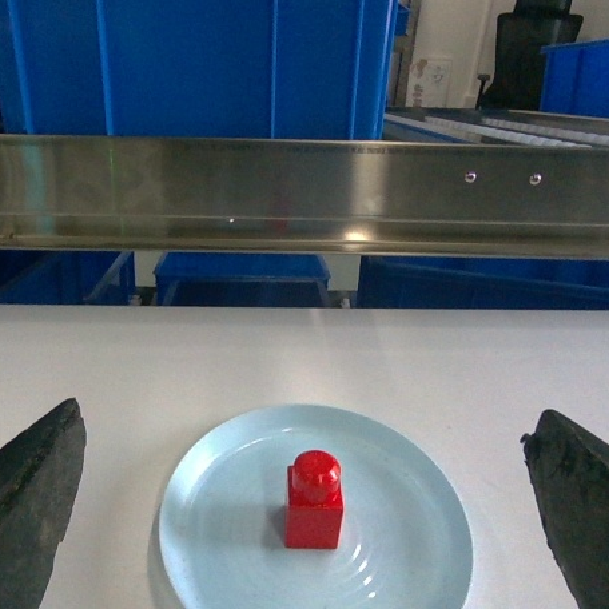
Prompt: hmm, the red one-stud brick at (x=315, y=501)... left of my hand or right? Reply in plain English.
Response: In this image, the red one-stud brick at (x=315, y=501) sits on the gripper's right.

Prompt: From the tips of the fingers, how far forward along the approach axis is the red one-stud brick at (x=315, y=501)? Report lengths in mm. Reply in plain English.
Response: The remaining forward travel before the fingers are even with the red one-stud brick at (x=315, y=501) is 118 mm.

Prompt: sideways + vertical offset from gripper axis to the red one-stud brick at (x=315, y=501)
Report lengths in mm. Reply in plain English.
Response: The alignment correction needed for the red one-stud brick at (x=315, y=501) in the end effector's frame is 19 mm right and 170 mm down.

